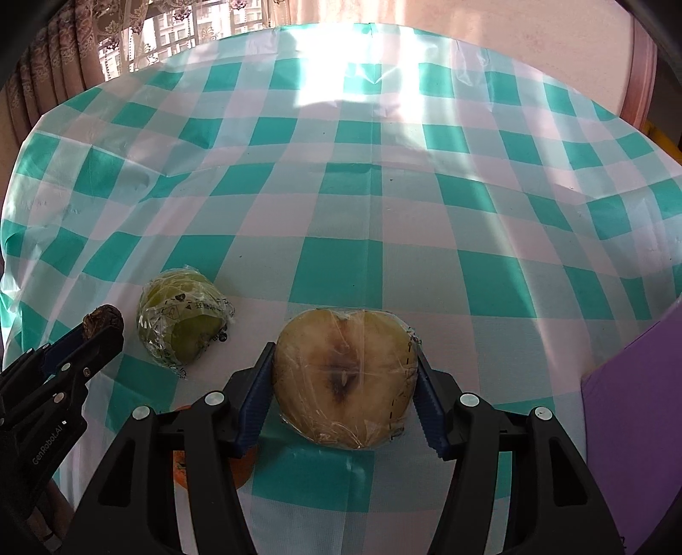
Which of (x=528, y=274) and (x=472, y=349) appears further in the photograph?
(x=528, y=274)

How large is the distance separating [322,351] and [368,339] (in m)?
0.019

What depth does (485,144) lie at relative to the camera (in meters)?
0.271

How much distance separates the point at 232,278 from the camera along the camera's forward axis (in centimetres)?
16.7

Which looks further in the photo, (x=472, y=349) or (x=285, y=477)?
(x=472, y=349)

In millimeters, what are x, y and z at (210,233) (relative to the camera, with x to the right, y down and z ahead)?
(-109, -41, 195)

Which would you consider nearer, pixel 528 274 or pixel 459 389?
pixel 459 389

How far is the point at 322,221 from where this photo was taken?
199mm

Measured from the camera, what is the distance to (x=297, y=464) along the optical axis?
101mm

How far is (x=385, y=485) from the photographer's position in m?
0.095

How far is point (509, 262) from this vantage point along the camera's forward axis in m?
0.174

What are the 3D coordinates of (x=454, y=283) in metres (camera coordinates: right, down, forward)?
(0.073, 0.000, 0.163)

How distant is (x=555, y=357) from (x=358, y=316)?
0.456 ft

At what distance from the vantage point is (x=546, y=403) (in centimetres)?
11.0

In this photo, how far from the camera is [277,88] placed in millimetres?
299

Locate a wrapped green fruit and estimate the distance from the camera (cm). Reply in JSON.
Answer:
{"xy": [181, 322], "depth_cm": 11.2}

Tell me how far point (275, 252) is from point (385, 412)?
0.131 m

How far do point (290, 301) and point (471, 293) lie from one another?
0.380 feet

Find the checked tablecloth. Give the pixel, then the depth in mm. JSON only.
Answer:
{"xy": [341, 179], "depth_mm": 234}
